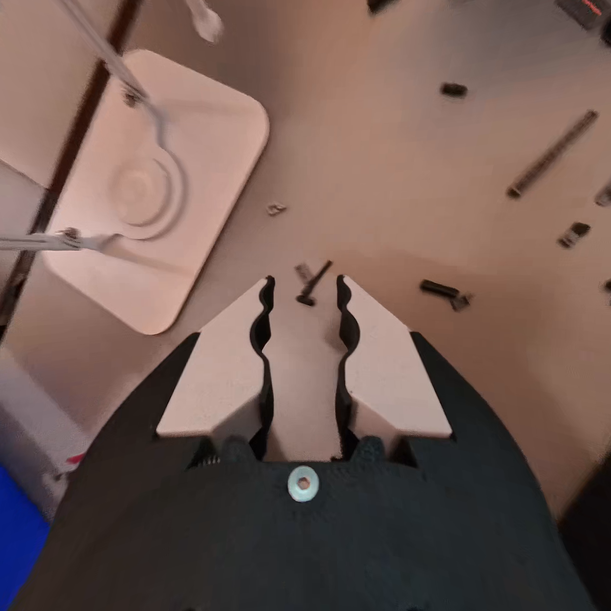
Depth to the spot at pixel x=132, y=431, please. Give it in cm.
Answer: Somewhere near 6 cm.
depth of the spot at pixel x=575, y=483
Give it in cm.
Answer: Estimated at 17 cm.
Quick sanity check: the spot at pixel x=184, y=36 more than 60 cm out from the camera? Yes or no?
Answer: No.
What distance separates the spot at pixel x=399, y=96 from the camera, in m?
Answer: The camera is 0.19 m from the spot at pixel x=399, y=96.
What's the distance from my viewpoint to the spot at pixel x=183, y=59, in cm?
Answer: Maybe 23 cm.
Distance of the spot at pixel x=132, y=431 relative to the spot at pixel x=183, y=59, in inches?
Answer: Approximately 12 in.
